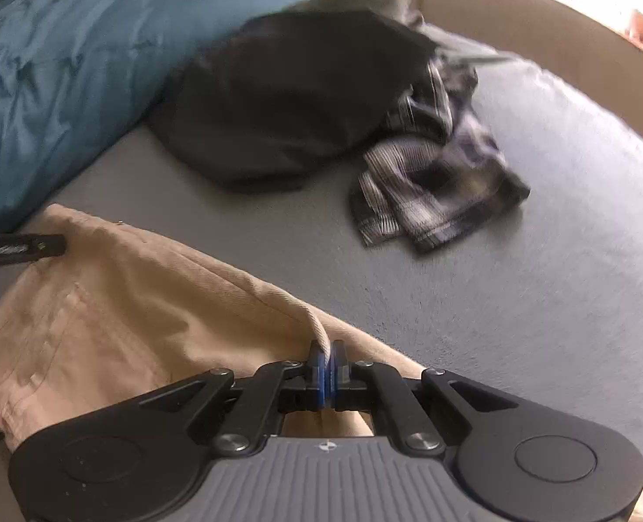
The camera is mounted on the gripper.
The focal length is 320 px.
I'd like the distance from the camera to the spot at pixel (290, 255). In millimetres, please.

240 millimetres, roughly.

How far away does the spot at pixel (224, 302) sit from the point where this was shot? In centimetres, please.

Maybe 16.6 centimetres.

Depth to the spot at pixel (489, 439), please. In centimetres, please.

It's roughly 5.4 centimetres from the lens.

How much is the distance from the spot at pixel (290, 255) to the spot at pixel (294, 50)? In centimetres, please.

Approximately 21.0 centimetres.

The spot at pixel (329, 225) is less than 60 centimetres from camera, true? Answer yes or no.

yes

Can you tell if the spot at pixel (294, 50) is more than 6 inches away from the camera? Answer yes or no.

yes

